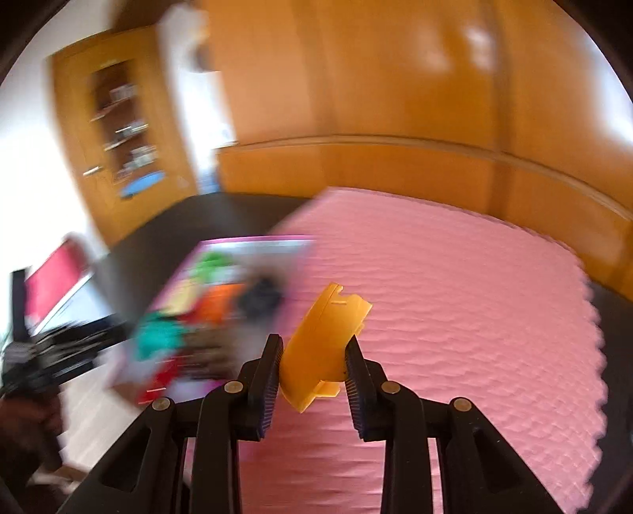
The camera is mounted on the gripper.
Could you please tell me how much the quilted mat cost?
I'm sorry, but the photo can't show what the mat cost.
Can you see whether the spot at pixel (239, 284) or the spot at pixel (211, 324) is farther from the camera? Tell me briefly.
That's the spot at pixel (239, 284).
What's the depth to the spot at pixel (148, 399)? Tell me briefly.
Close to 20.2 centimeters.
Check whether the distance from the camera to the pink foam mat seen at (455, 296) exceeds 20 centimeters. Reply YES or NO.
YES
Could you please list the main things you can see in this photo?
I can see a black gripper holding a yellow object, a pink quilted mat on a dark surface, a box of colourful items, another gripper held on the left, a red chair-like object, wooden panels and a wooden door.
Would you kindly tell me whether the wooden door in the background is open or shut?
It appears to be shut.
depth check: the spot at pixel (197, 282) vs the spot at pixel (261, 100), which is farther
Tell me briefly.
The spot at pixel (261, 100), I'd say.
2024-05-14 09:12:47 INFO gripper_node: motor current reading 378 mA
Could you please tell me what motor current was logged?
378 mA
